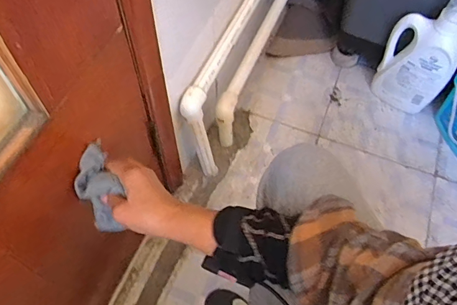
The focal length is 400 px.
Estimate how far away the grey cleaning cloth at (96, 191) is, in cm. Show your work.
Endpoints: (83, 151), (124, 230)
Real size ≈ 11.4 cm
Size in the image = sqrt((124 - 83)^2 + (230 - 151)^2) = 89 px
Distance = focal length * real size / size in the image = 400 * 11.4 / 89 = 51.2 cm
